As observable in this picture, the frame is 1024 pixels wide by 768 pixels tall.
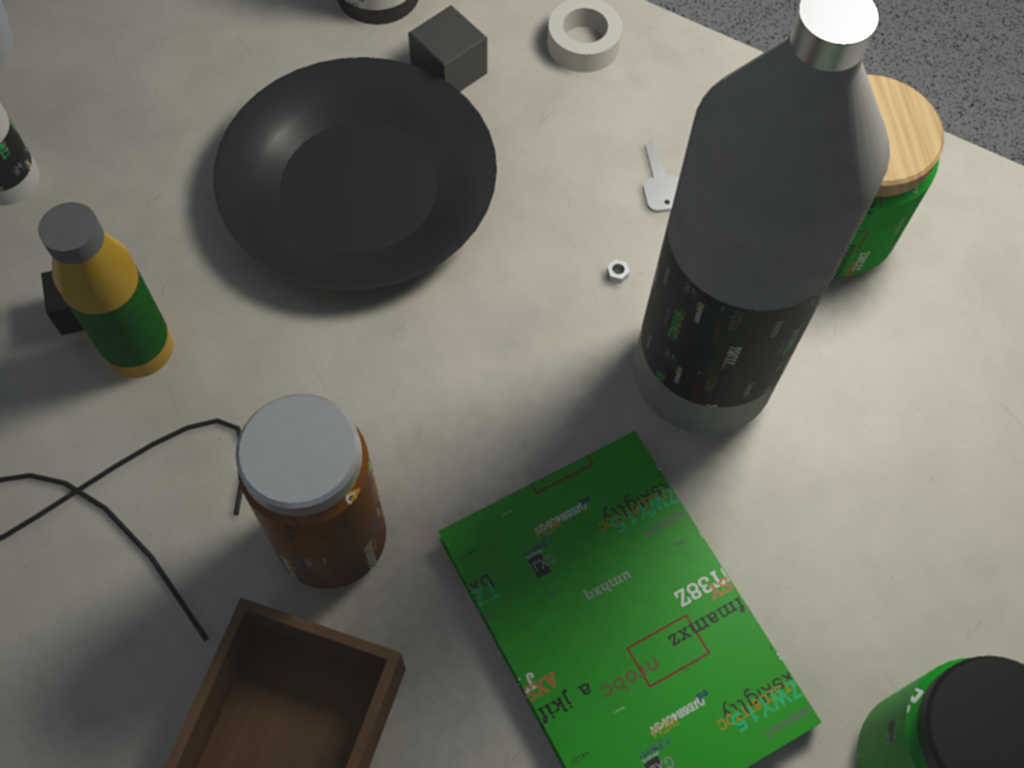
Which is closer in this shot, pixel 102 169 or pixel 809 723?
pixel 809 723

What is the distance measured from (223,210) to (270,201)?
0.036 metres

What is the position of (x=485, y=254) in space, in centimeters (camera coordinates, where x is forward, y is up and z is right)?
(76.4, 8.4, -1.7)

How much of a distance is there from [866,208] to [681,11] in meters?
1.313

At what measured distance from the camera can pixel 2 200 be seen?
76.8cm

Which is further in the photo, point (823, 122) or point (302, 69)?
point (302, 69)

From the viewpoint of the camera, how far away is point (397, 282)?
0.726m

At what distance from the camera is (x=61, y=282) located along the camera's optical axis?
0.629 meters

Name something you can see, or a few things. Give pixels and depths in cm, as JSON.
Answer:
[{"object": "jar", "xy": [312, 489], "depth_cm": 54.7}]

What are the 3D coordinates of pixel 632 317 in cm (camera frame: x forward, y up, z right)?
(74.6, 4.2, 7.7)

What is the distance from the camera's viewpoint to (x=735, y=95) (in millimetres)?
497

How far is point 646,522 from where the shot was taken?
671mm

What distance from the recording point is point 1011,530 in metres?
0.689

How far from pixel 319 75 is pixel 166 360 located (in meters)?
0.225

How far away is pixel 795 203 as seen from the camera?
49.7 centimetres

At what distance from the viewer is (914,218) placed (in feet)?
2.566

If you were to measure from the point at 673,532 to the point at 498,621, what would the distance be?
0.112m

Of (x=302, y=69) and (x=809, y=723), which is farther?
(x=302, y=69)
